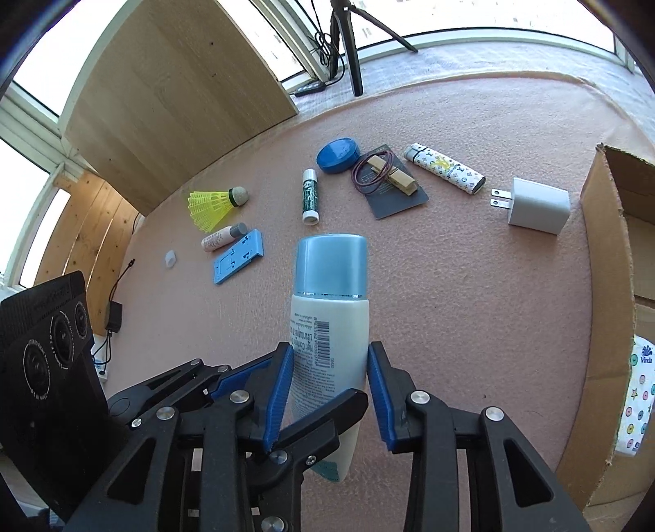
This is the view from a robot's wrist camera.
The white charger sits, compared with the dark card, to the right in the photo.
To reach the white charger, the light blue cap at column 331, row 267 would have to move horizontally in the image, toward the right.
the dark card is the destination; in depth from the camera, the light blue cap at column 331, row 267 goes farther
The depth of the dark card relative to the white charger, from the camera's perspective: farther.
